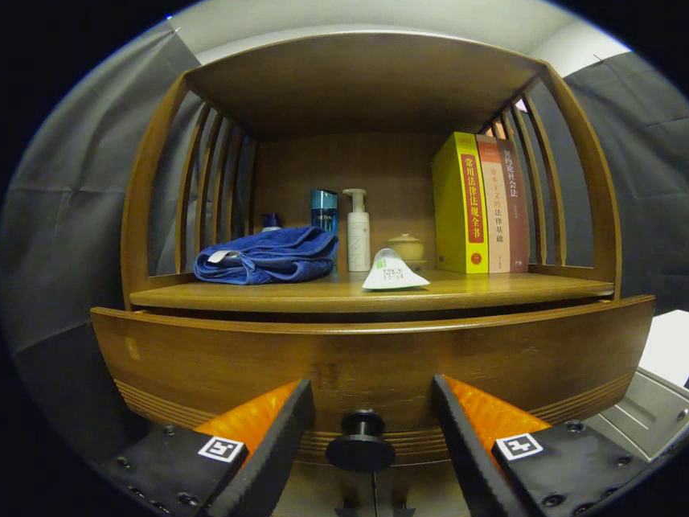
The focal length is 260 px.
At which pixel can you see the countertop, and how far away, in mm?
[497, 290], 195 mm

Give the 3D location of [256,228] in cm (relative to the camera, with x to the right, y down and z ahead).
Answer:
(-20.7, -8.2, 59.0)

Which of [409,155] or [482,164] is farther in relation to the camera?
[409,155]

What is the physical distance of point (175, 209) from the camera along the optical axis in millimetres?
899

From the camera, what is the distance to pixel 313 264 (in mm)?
342

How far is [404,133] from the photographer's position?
56.0 centimetres

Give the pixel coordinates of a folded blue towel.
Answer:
(268,256)

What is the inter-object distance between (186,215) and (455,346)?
40.3cm

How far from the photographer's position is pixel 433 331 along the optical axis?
5.38 inches

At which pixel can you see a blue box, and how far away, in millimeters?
(324, 210), 508 millimeters

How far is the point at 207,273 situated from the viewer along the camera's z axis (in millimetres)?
335

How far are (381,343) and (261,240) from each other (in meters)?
0.261

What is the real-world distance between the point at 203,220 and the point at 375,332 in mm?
388

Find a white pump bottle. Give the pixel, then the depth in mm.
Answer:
(357, 231), 519 mm

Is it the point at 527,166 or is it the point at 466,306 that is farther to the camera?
the point at 527,166

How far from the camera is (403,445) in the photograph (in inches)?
5.01

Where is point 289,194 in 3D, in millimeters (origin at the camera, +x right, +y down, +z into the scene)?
(-128, -169, 585)

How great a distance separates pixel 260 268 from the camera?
0.307 meters

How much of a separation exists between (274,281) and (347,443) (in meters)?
0.243

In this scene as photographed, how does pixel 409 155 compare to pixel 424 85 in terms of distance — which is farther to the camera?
pixel 409 155

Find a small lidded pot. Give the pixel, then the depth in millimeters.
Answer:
(408, 246), 464 millimeters

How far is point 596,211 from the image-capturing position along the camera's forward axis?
0.622ft
